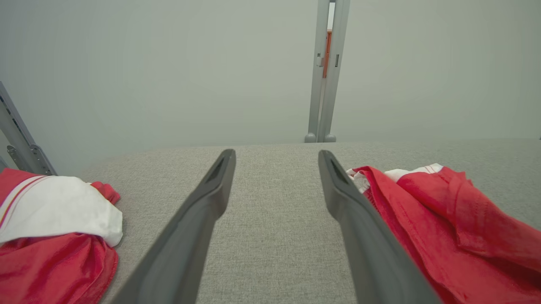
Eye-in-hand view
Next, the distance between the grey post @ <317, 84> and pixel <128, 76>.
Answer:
56.7 cm
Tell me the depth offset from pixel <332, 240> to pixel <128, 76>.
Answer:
38.7 cm
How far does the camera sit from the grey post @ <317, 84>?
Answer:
63.7 cm
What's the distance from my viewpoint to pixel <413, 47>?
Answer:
57.8 cm
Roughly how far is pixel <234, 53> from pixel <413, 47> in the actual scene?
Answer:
51.4 cm
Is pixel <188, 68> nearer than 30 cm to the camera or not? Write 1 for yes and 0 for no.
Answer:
0
